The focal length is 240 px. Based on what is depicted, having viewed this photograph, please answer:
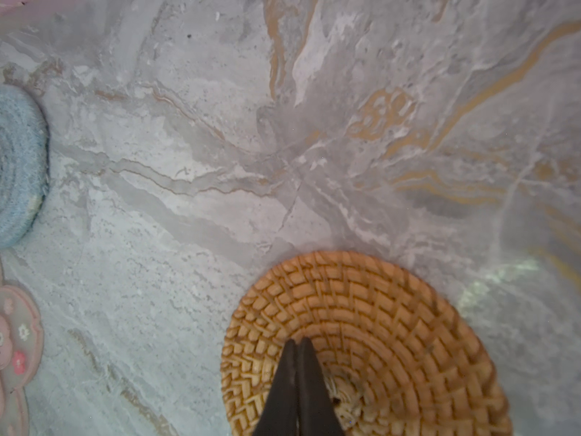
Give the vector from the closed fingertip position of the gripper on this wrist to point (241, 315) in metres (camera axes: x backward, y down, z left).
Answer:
(-0.014, -0.008, 0.023)

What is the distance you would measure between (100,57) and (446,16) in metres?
0.182

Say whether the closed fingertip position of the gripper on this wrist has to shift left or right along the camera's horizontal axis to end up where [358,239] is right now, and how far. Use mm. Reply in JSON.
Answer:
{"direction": "right", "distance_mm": 25}

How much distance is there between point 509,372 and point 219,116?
14.7 centimetres

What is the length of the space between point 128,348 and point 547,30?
223 mm

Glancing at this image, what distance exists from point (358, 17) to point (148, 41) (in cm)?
11.3

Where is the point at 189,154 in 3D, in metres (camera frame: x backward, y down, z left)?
(-0.125, -0.030, 0.051)

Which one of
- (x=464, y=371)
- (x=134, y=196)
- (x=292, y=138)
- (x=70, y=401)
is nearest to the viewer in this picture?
(x=464, y=371)

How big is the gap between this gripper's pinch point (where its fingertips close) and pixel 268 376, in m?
0.020

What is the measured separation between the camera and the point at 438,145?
86mm

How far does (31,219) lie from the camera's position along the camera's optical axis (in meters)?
0.168

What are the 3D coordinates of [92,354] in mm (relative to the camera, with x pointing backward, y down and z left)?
(-152, 76, 118)

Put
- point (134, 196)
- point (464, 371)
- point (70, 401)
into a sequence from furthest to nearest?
point (70, 401) → point (134, 196) → point (464, 371)

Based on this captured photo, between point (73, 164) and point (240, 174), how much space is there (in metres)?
0.121

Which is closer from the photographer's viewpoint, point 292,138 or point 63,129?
point 292,138

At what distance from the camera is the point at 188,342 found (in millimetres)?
126

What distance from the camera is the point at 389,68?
0.298 feet

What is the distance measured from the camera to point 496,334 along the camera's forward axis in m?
0.081

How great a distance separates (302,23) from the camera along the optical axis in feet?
0.337

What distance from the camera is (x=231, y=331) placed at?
11.2 cm

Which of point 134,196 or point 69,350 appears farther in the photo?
point 69,350

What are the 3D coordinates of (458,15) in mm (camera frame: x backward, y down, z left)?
(-83, -67, -59)

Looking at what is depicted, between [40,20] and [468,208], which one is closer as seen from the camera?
[468,208]

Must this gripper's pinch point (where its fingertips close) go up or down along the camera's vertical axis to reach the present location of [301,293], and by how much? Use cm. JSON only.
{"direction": "up", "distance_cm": 2.0}

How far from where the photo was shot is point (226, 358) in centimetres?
11.3

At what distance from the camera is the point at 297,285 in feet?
0.325

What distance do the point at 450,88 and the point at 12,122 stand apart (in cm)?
25.6
